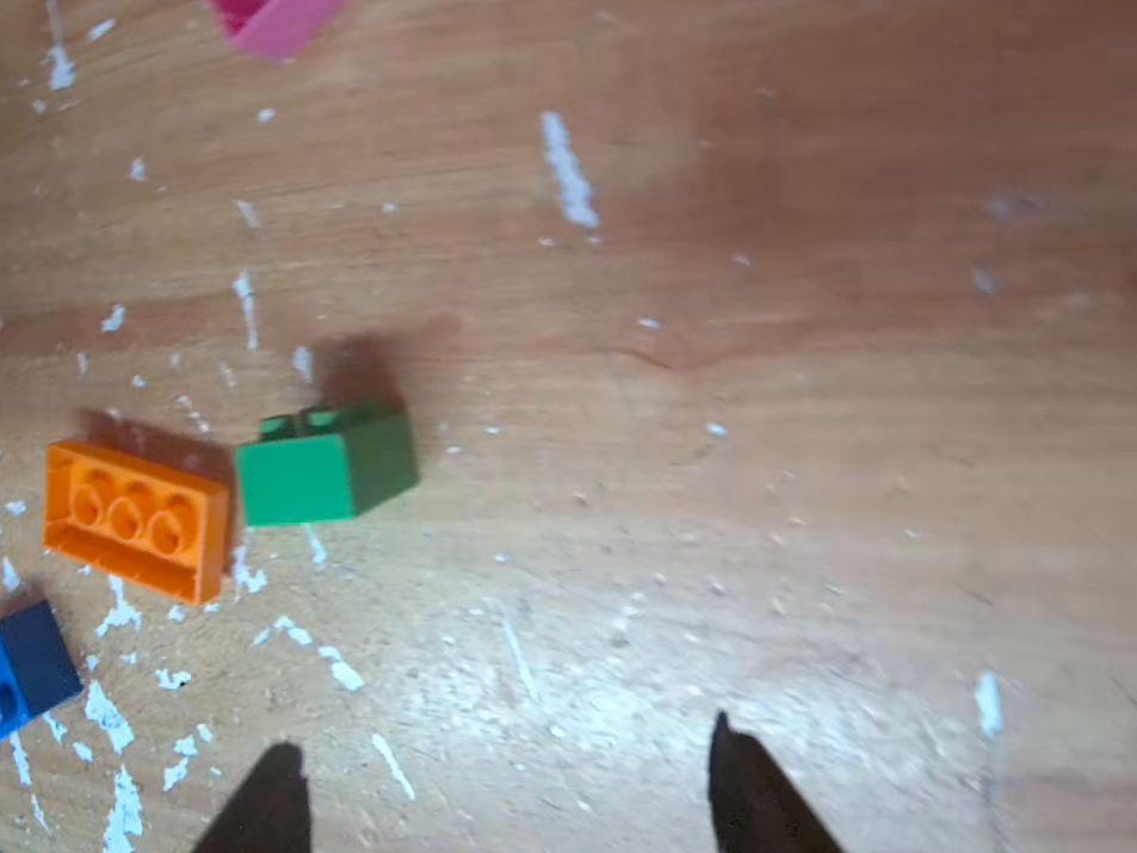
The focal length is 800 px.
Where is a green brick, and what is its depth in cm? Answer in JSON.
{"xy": [327, 464], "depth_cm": 18.8}
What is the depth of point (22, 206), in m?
0.269
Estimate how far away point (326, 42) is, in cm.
22.0
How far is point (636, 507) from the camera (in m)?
0.193
